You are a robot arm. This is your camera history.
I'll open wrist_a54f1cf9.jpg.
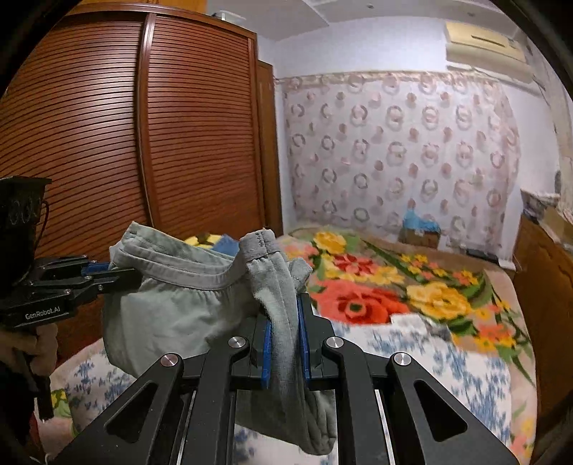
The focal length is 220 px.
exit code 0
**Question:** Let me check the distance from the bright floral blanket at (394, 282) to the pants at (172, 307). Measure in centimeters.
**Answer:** approx 95.0cm

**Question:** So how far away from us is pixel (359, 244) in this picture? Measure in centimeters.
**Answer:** Looks like 126.2cm.

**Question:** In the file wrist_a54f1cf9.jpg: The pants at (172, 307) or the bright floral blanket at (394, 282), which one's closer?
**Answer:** The pants is closer to the camera.

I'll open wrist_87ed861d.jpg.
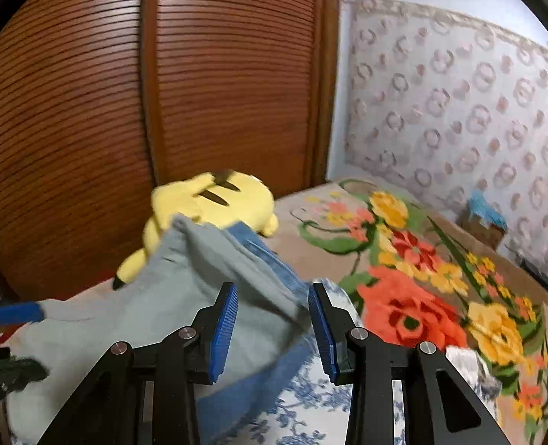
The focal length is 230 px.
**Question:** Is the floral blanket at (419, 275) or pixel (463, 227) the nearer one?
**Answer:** Should be the floral blanket at (419, 275).

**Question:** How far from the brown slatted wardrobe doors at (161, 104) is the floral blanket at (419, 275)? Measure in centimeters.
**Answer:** ~94.8cm

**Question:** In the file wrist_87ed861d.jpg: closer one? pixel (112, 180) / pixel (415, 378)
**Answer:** Pixel (415, 378), by the look of it.

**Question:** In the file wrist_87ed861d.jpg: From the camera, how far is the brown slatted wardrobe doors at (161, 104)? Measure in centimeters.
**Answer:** 59.3cm.

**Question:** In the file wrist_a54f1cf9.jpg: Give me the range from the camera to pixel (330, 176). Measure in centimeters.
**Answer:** Somewhere near 201.0cm.

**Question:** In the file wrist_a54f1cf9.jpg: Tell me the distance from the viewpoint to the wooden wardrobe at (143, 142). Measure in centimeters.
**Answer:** About 67.3cm from the camera.

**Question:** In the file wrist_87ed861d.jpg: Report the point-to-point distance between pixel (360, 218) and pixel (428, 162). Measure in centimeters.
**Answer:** ~99.4cm

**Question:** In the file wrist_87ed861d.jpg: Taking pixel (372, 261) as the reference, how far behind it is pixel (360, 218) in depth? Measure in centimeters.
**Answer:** Pixel (360, 218) sits 18.2cm further back.

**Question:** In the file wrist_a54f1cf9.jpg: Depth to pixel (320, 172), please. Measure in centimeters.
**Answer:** Looks like 205.3cm.

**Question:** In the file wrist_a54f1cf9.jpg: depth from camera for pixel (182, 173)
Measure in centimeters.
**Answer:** It's roughly 86.6cm from the lens.

